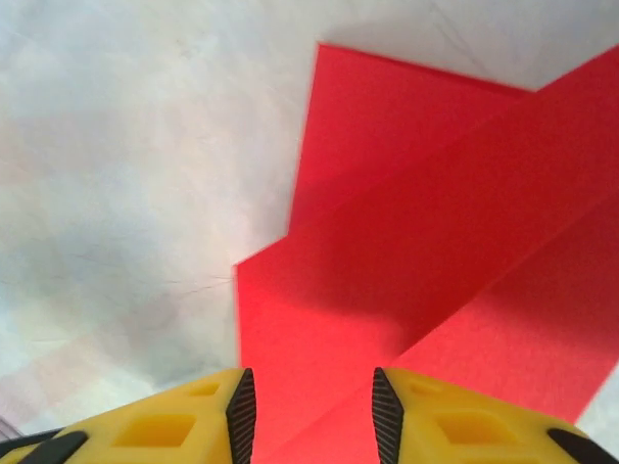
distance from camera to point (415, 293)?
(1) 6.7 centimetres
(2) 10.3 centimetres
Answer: 2
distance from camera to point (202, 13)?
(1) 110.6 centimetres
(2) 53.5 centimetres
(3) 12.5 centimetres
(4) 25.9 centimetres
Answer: 3
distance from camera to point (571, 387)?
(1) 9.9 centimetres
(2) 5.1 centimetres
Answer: 1
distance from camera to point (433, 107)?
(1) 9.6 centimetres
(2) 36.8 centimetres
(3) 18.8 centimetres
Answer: 1
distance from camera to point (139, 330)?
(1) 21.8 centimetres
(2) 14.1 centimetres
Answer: 1
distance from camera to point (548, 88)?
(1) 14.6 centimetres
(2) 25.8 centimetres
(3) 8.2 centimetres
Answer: 3
